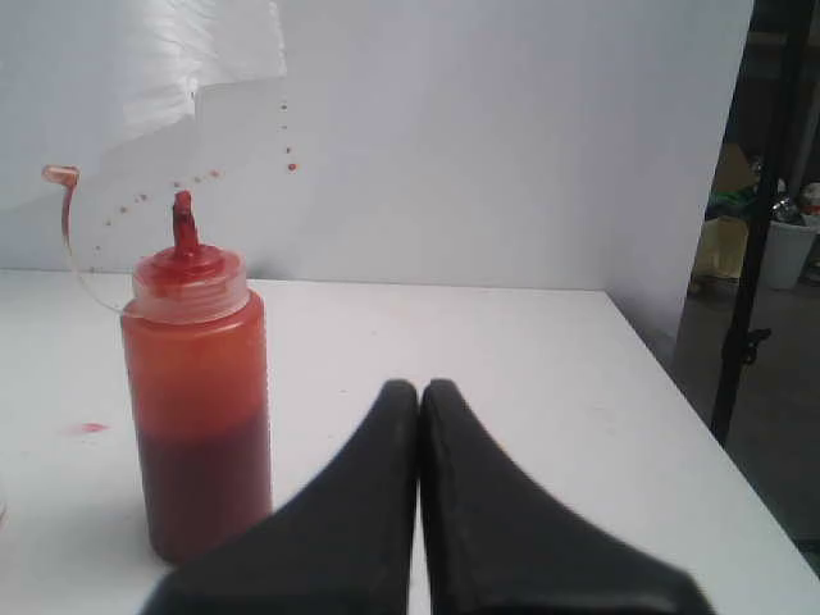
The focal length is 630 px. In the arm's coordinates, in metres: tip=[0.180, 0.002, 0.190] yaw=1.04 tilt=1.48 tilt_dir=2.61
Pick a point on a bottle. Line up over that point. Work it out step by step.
Bottle: pixel (195, 397)
Going straight down, the gripper lands: below the picture
Offset right in the picture ≈ -0.099 m
Offset up in the picture ≈ 0.165 m
Picture right, in the arm's axes = (cos(yaw), sin(yaw)) = (cos(1.04), sin(1.04)) = (0.506, 0.862)
Picture up, in the arm's axes = (-sin(yaw), cos(yaw)) = (-0.862, 0.506)
Move = offset right × picture right + offset up × picture up = -0.099 × (0.506, 0.862) + 0.165 × (-0.862, 0.506) = (-0.192, -0.002) m
New position = tip + move = (0.180, 0.002) + (-0.192, -0.002) = (-0.012, 0.000) m
Length of the move = √((-0.192)² + (-0.002)²) = 0.192 m
Lined up already (within 0.02 m)? 0.192 ≥ 0.02, so no
